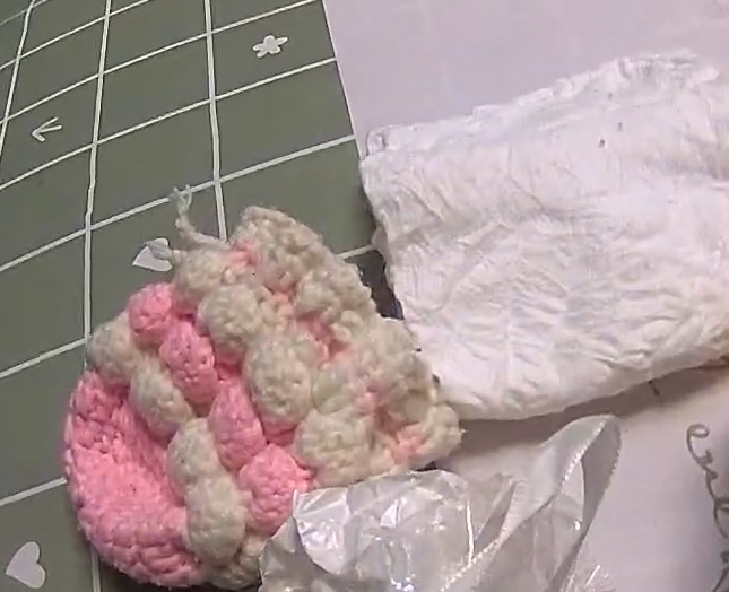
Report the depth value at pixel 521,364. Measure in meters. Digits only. 0.199
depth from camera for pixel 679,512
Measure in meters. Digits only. 0.187
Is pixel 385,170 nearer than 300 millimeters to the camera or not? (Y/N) Y
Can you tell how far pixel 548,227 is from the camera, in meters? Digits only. 0.213
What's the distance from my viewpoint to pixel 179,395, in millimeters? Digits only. 204
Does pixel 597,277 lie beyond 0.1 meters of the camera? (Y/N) Y
